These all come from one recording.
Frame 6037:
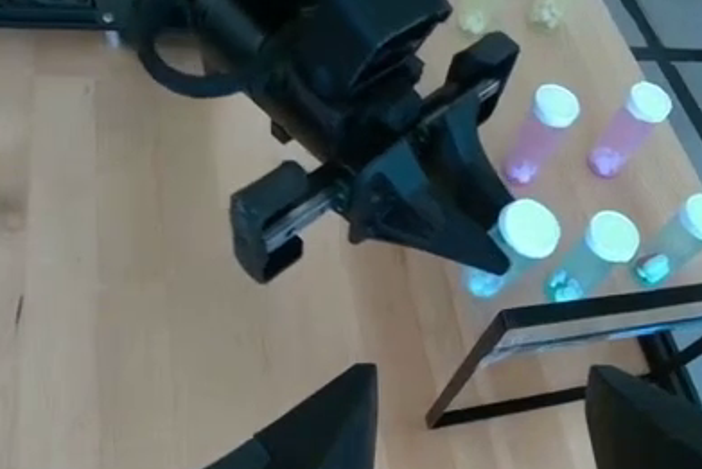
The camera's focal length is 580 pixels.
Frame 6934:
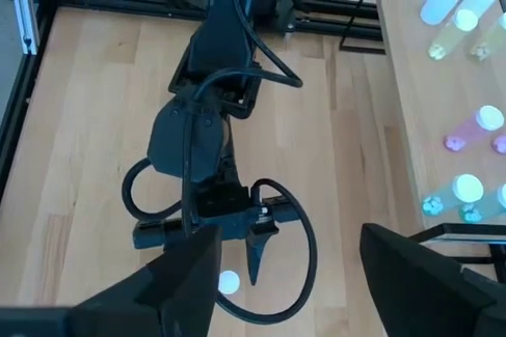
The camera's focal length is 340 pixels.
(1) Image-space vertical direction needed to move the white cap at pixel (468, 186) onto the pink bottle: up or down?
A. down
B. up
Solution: B
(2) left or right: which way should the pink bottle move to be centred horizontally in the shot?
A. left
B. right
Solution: A
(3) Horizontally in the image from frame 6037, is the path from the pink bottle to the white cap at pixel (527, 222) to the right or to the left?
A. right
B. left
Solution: B
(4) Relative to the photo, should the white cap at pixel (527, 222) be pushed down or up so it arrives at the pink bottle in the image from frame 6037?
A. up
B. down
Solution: A
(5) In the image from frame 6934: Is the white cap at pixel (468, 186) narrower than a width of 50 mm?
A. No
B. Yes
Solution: B
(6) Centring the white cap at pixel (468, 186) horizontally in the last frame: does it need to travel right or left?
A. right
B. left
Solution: B
